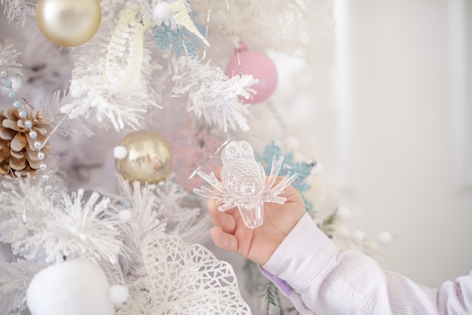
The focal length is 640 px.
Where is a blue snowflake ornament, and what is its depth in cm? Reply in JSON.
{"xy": [289, 169], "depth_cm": 71.0}
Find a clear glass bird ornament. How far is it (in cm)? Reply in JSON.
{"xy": [245, 183], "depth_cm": 59.2}
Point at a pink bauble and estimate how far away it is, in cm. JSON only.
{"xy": [257, 71], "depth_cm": 73.4}
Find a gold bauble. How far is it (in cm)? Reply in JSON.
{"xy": [145, 157], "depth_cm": 65.0}
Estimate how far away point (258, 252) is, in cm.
66.4
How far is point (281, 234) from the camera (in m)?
0.678
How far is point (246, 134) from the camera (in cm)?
77.1
